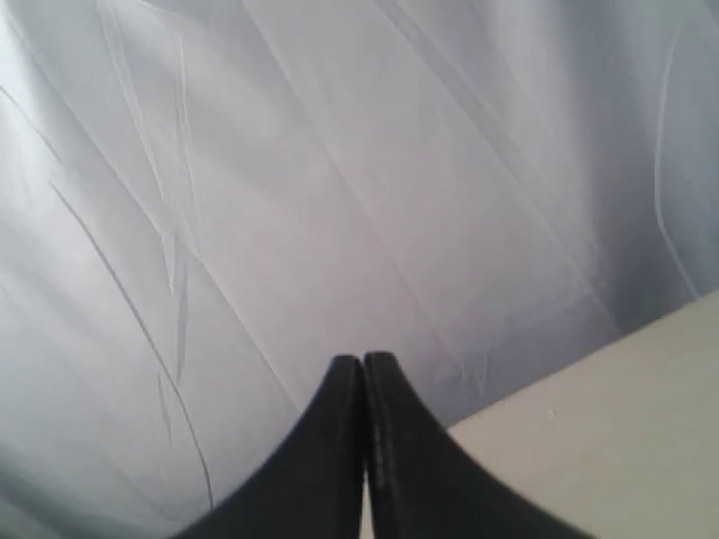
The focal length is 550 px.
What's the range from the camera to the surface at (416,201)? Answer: 31 inches.
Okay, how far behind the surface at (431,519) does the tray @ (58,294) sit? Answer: This photo doesn't show any tray.
